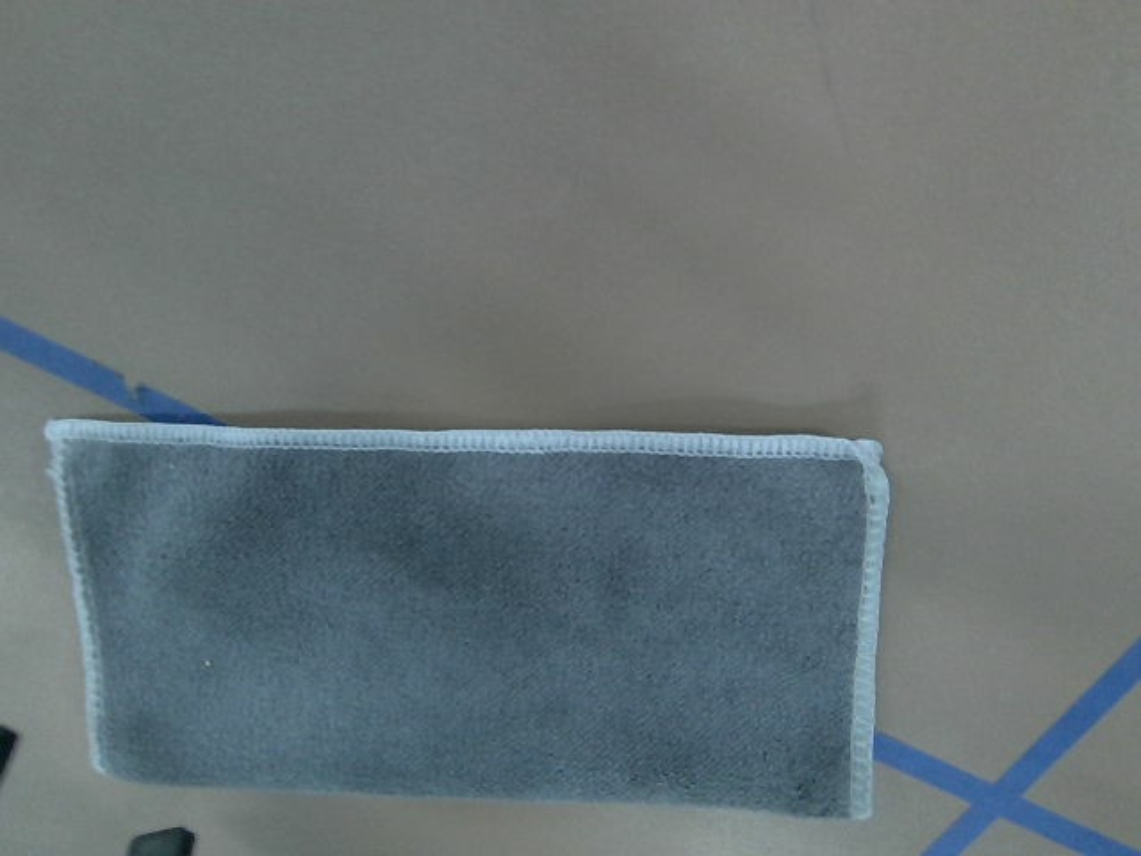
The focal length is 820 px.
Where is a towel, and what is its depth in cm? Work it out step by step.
Position in the image: (583, 616)
Opposite edges: (76, 608), (877, 627)
Size in pixels = sqrt((877 - 76)**2 + (627 - 608)**2) = 801 px
Physical size ~ 24.5 cm
Depth = focal length * physical size / size in pixels = 820 * 24.5 / 801 = 25.1 cm
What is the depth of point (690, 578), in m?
0.236
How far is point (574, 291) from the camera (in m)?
0.210
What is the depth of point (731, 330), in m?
0.210
